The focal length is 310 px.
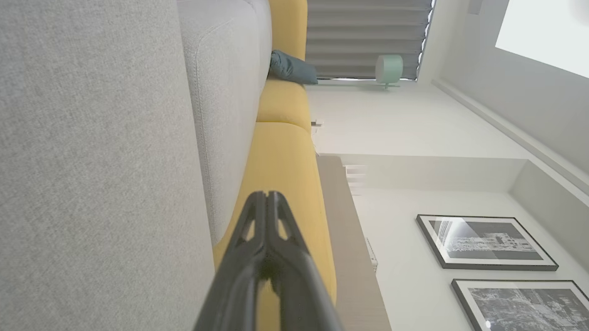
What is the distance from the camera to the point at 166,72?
1.003 feet

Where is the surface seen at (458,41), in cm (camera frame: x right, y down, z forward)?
(177.9, -135.5, 352.0)

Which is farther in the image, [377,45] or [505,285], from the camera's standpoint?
[377,45]

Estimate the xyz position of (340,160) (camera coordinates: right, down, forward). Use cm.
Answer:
(30.3, -3.3, 210.1)

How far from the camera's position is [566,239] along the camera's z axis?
71.18 inches

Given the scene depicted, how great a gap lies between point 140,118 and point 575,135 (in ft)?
8.838

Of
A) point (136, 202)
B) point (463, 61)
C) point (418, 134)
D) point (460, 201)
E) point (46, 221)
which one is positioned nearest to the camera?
point (46, 221)

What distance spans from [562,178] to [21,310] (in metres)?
2.559

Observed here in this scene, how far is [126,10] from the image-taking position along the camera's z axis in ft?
0.736

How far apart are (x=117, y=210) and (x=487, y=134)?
2.883 meters

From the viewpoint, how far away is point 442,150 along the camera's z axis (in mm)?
2272

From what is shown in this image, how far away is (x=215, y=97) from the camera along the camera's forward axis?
0.640 meters

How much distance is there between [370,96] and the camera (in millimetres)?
3360

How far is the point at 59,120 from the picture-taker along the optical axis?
0.154m

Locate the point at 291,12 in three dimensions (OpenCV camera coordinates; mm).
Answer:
(-29, -1301, 2639)

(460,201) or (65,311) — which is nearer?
(65,311)

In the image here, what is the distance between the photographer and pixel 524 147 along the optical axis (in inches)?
93.67

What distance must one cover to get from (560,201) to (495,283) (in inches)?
29.88

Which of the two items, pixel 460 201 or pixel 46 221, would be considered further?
pixel 460 201

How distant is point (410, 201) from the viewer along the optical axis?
219.6cm

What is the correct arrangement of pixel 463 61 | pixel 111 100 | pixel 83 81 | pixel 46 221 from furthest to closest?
pixel 463 61 > pixel 111 100 > pixel 83 81 > pixel 46 221

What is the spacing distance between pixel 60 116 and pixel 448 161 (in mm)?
2362

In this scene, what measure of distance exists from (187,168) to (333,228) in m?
1.203
